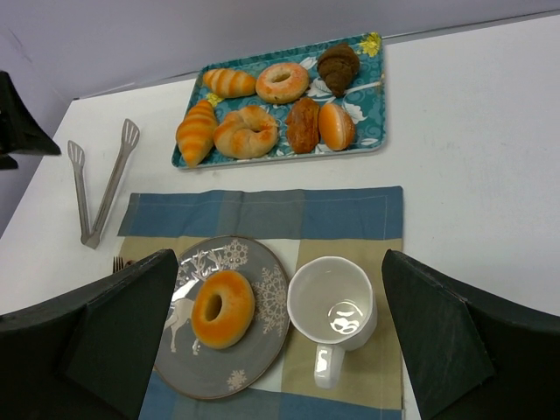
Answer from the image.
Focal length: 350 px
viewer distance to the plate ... 44cm
